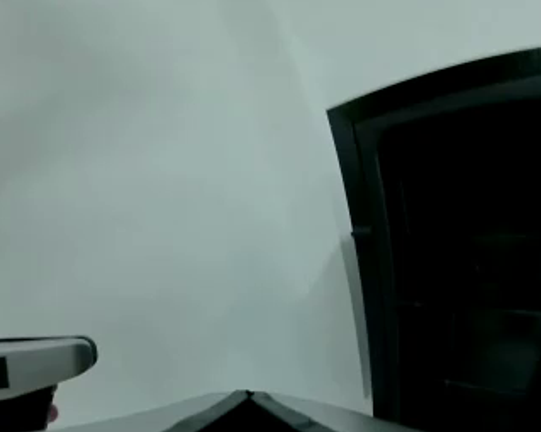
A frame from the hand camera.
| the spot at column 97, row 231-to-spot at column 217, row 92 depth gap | 219 mm. |
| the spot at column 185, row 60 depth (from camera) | 547 mm. |
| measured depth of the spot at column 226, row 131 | 593 mm. |
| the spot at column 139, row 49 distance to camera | 472 mm. |
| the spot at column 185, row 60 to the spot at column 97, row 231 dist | 428 mm. |
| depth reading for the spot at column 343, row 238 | 579 mm. |
